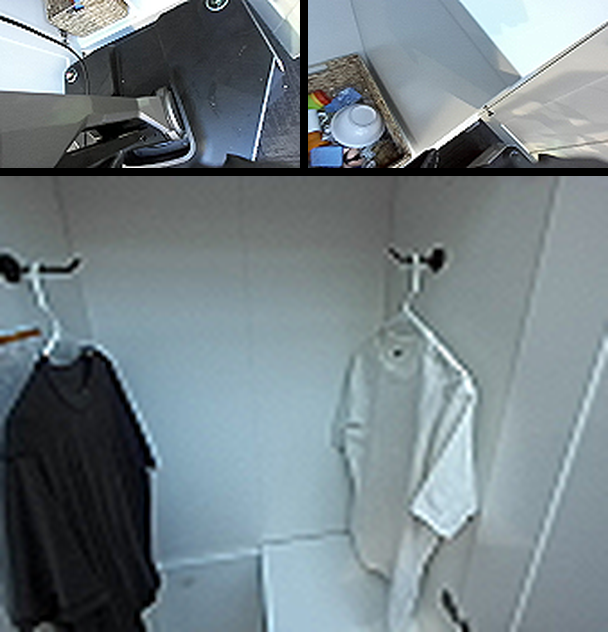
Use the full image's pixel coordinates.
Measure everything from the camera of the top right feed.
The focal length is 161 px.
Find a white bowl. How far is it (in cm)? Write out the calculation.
Position in the image: (357, 125)
Edges: (357, 104), (357, 147)
Span in pixels = 147 - 104 = 43 px
Physical span ≈ 16.0 cm
Depth = focal length · physical span / span in pixels = 161 · 16.0 / 43 = 59.9 cm
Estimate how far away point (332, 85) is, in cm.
67.2
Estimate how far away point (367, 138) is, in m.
0.610
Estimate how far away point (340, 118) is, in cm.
59.6
